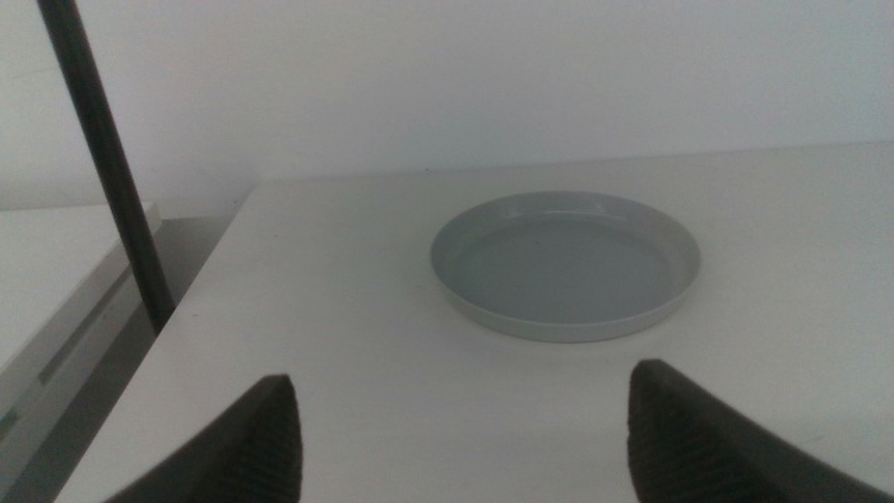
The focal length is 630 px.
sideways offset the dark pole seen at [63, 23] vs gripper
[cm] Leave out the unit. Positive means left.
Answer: 21.5
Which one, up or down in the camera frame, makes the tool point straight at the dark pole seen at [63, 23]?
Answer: up
